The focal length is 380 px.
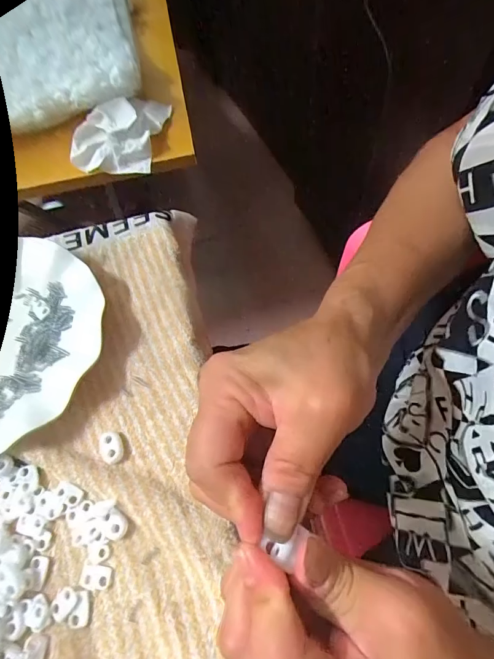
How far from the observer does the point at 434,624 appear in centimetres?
14.1

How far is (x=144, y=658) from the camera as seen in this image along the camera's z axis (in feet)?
0.722

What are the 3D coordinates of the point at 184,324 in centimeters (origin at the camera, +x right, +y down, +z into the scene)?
(-5.2, -0.4, 31.6)

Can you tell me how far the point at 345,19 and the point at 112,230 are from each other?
0.264 metres

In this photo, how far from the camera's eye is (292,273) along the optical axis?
886 millimetres

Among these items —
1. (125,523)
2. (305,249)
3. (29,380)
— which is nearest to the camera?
(125,523)

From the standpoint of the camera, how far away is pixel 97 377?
11.77 inches

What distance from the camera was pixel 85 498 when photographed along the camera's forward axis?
260mm

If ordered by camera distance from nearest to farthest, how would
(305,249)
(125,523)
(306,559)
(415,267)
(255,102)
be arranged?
(306,559) → (415,267) → (125,523) → (255,102) → (305,249)

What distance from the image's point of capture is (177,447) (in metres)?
0.271

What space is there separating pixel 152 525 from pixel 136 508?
0.015m

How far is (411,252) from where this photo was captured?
8.72 inches

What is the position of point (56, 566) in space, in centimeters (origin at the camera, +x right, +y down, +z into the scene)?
(-12.2, 15.2, 24.6)

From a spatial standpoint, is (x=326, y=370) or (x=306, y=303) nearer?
(x=326, y=370)

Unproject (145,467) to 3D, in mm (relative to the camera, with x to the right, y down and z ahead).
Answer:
(-71, 97, 267)

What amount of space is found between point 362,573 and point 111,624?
0.167 m

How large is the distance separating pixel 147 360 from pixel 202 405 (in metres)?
0.153

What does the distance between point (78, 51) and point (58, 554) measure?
501mm

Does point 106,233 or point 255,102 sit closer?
point 106,233

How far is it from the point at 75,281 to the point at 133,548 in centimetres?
20.8

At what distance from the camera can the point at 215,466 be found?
0.489 feet

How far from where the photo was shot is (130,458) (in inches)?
10.67
